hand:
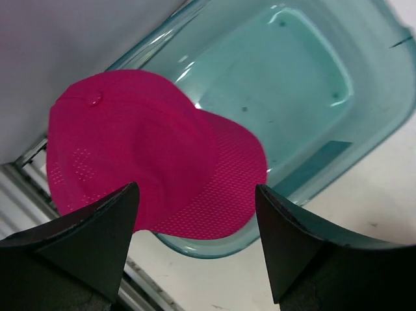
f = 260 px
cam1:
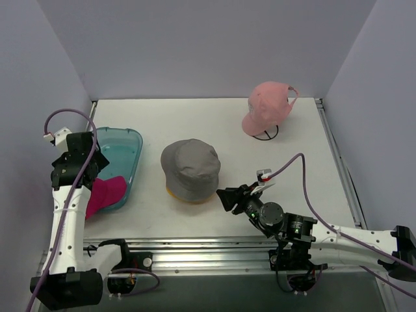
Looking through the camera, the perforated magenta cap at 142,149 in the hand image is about 22.3 cm away.
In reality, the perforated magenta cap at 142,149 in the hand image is 15.6 cm wide.
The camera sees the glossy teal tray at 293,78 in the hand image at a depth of 36.1 cm.
